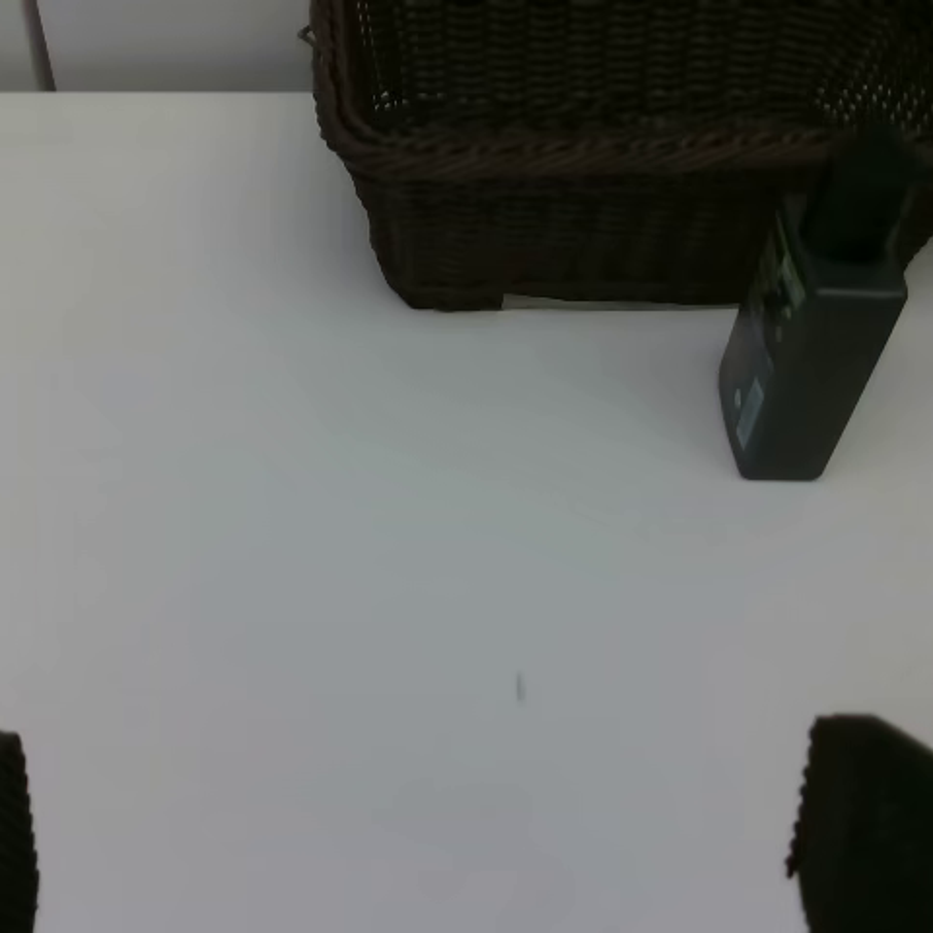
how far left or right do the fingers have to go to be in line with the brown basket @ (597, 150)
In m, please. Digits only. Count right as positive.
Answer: 0.082
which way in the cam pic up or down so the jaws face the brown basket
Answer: up
